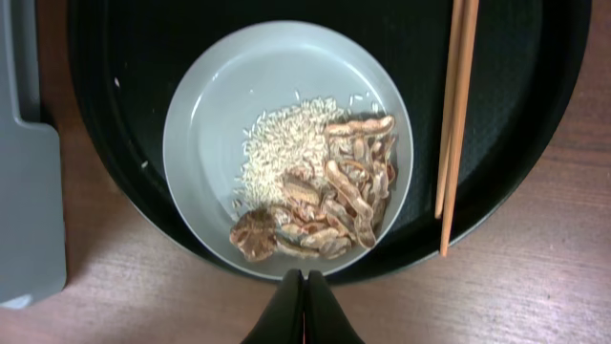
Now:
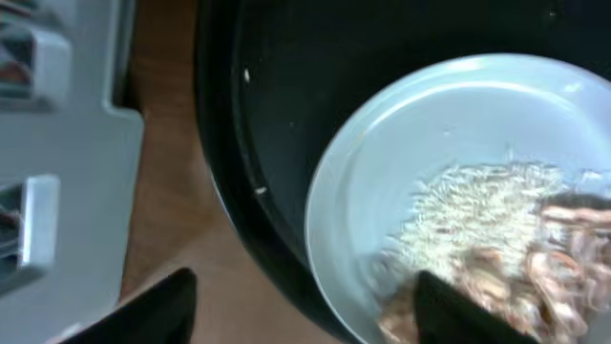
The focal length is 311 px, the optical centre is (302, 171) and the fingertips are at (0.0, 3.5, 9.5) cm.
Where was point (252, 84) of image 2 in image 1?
[122, 87]
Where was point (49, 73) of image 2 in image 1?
out of view
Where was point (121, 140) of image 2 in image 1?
[39, 147]
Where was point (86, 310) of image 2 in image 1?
[35, 286]
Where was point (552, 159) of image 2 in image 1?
[327, 92]
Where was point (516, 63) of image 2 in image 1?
[280, 29]
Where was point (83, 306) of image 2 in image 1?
[31, 283]
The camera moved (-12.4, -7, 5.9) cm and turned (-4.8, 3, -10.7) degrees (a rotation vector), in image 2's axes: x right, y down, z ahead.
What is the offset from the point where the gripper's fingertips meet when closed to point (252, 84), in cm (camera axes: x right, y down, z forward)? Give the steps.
Match in image 1: (122, 87)
Lens distortion: small
Without the rotation = (122, 87) rotated by (4.8, -3, 10.7) degrees = (116, 19)
Disparity in x = 116 - 252 = -136 px
Pixels from centre = 116 - 302 = -186 px
Depth = (focal length * move right - pixels from centre * move ahead) / disparity = (311 * (-12.4) - (-186) * 5.9) / (-136) = (-3856.4 - (-1097.4)) / (-136) = -2759 / (-136) = 20.3 cm
Right of the camera = (x - centre x) * depth / focal length = (252 - 302) * 20.3 / 311 = -3.3 cm
Down from the camera = (y - centre y) * depth / focal length = (84 - 171) * 20.3 / 311 = -5.7 cm
From the fingertips = (right, down, depth) - fingertips = (-3.3, -5.7, 20.3) - (0.0, 3.5, 9.5) = (-3.3, -9.2, 10.8) cm
Is that point where the fingertips would close? no
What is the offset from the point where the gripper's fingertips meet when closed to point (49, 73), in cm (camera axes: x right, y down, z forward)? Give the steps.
Match in image 1: out of view, so can't triangulate
Depth ≈ 15.3 cm
Right of the camera ≈ -12.7 cm
Down from the camera ≈ -4.9 cm
From the fingertips = (right, down, depth) - fingertips = (-12.7, -4.9, 15.3) - (0.0, 3.5, 9.5) = (-12.7, -8.4, 5.8) cm
Is that point where the fingertips would close? no
